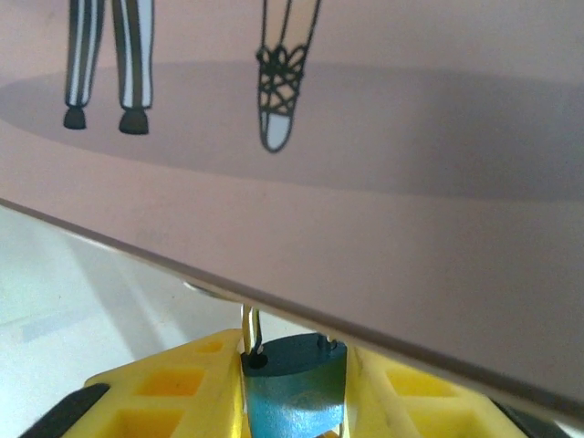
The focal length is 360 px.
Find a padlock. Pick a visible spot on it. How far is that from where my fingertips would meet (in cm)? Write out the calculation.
Where the fingertips would meet: pixel (295, 347), depth ≈ 9.4 cm
Padlock: pixel (295, 374), depth ≈ 7.8 cm
Forward = object depth - fingertip depth = 7.8 - 9.4 = -1.6 cm
Right of the fingertips ≈ 0.0 cm
Down from the fingertips ≈ 0.0 cm
Distance = √(forward² + right² + down²) = √((-1.6)² + 0.0² + 0.0²) = 1.6 cm
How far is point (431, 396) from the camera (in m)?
0.061
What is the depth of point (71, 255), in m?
0.222
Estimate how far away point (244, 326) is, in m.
0.084
